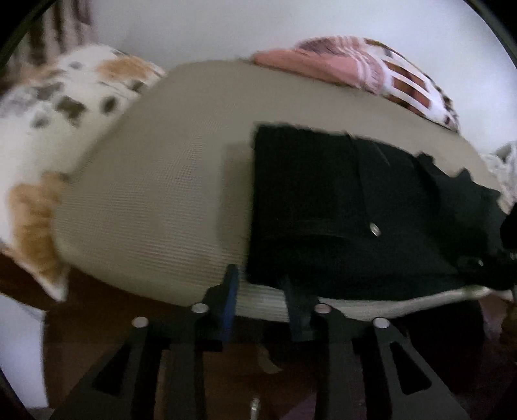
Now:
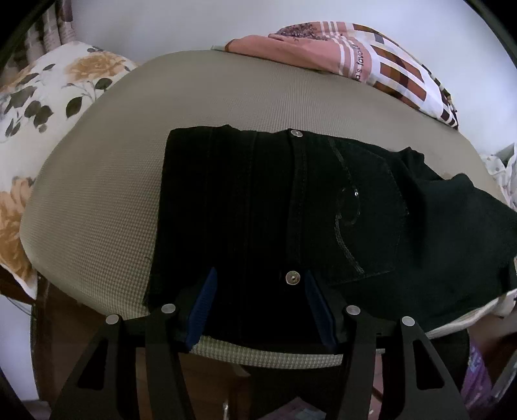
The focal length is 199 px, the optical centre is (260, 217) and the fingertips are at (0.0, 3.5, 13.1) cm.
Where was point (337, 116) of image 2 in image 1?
[357, 125]
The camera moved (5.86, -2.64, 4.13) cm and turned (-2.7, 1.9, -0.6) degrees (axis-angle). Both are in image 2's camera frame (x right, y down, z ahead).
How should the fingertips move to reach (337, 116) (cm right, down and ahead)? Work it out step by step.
Match in image 1: (357, 125)
Lens distortion: too large to triangulate
Depth: about 26.1 cm
Right of the camera: about 12.0 cm
Down from the camera: about -15.6 cm
Offset = (right, down, depth) - fingertips = (12.0, -15.6, 26.1) - (0.0, 3.5, 13.1) = (12.0, -19.1, 13.0) cm
Would closing now pinch that exact spot? no
